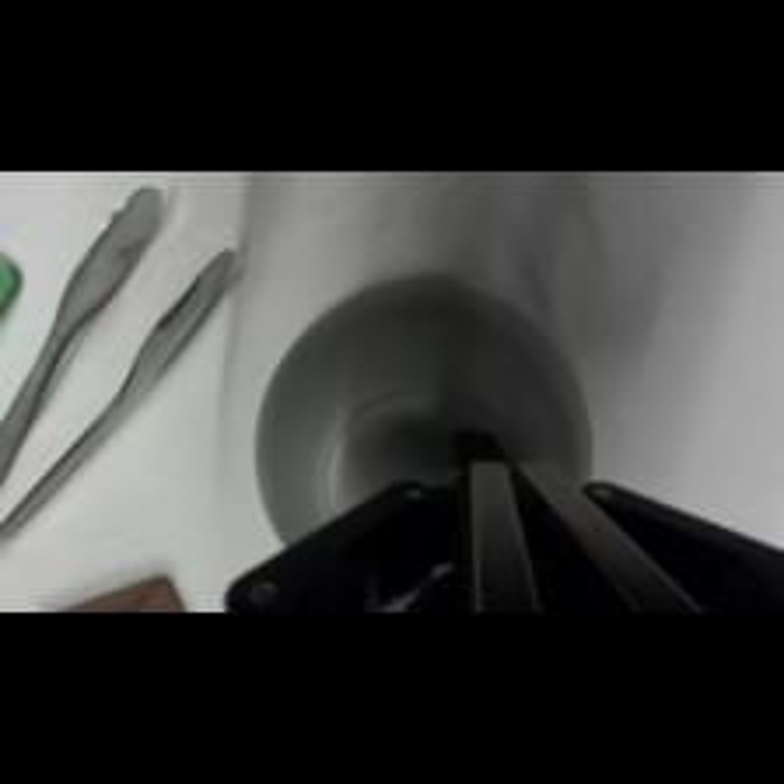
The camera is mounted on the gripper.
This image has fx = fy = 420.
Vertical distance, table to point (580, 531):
5.4 inches
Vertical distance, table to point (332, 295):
0.0 inches
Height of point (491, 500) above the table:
4.9 inches
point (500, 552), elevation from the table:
5.7 inches
